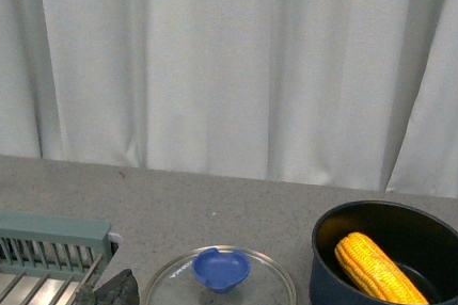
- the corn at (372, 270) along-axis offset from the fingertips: 11 in
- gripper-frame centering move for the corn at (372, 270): 4 in right, then 8 in down
